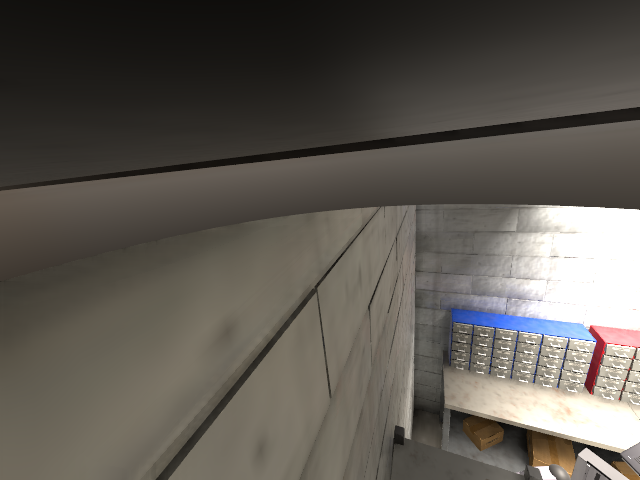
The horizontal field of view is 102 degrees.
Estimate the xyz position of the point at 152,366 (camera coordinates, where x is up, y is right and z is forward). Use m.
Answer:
(-0.063, -0.084, 0.129)

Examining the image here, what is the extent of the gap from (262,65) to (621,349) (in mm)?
2769

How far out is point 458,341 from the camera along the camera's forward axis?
2156 mm

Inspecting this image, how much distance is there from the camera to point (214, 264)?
0.164m

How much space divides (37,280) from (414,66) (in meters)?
0.248

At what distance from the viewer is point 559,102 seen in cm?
59.6

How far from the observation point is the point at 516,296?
2.102m

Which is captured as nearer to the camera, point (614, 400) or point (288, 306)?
point (288, 306)

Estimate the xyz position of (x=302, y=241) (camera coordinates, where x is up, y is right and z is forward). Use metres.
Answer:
(-0.002, -0.019, 0.276)

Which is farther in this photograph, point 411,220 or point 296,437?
point 411,220

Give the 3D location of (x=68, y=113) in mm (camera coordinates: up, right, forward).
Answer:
(108, -214, 219)

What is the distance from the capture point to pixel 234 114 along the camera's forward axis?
12.01 inches

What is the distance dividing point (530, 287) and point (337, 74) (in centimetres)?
253.1

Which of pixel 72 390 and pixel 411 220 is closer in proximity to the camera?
pixel 72 390

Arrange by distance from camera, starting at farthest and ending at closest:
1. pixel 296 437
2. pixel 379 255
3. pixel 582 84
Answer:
pixel 379 255 → pixel 582 84 → pixel 296 437

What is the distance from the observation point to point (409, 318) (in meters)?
1.830

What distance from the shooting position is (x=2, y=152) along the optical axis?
40.3cm

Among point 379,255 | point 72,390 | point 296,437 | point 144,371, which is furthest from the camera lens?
point 379,255

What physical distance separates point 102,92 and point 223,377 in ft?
0.692

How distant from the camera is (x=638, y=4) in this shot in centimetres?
13.3

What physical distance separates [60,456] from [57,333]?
47mm

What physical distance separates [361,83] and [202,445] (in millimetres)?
295

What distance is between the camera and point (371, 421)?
25.72 inches
